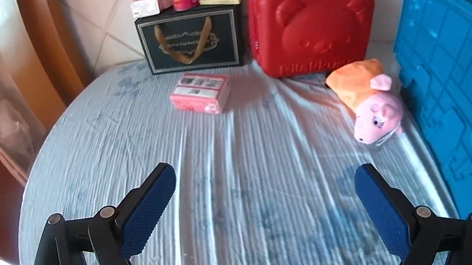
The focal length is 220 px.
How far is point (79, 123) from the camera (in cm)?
44.8
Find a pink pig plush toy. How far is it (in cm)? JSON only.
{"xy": [372, 102], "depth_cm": 37.4}
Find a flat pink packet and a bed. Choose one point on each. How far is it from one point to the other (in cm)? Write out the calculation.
Flat pink packet: at (201, 93), depth ≈ 43.8 cm
Bed: at (252, 196), depth ≈ 32.5 cm
Difference across the image ≈ 20.0 cm
Depth difference = 43.8 - 32.5 = 11.3 cm
Distance = √(difference across the image² + depth difference²) = √(20.0² + 11.3²) = 23.0 cm
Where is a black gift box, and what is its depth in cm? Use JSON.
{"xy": [193, 41], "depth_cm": 52.4}
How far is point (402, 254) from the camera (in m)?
0.054
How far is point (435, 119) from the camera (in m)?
0.298
